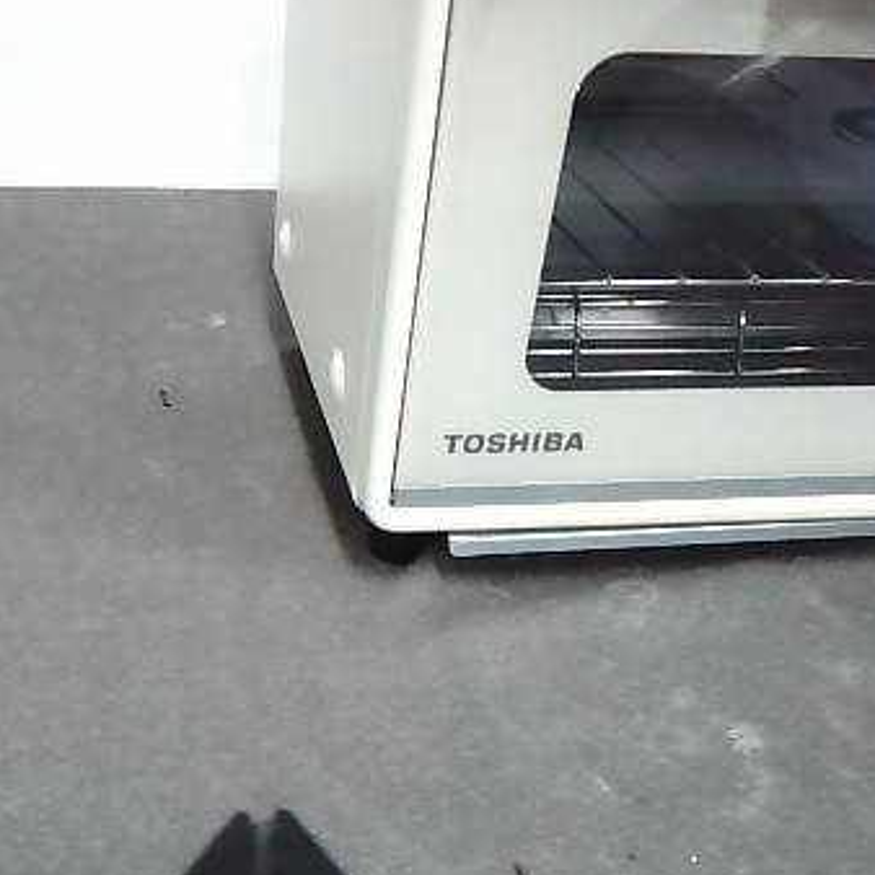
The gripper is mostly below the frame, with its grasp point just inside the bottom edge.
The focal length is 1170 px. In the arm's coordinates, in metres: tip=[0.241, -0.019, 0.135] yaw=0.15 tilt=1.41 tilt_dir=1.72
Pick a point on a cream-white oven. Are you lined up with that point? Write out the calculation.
Cream-white oven: pixel (720, 299)
Spot straight below the gripper: below the picture
Offset right in the picture: about 0.124 m
Offset up in the picture: about 0.223 m
Picture right, in the arm's axes = (cos(yaw), sin(yaw)) = (cos(0.15), sin(0.15)) = (0.989, 0.149)
Picture up, in the arm's axes = (-sin(yaw), cos(yaw)) = (-0.149, 0.989)
Move = offset right * picture right + offset up * picture up = 0.124 * (0.989, 0.149) + 0.223 * (-0.149, 0.989) = (0.089, 0.239) m
New position = tip + move = (0.241, -0.019) + (0.089, 0.239) = (0.330, 0.220) m
Distance to move = sqrt(0.089^2 + 0.239^2) = 0.255 m
Lined up (within 0.02 m)? 0.255 >= 0.02, so no
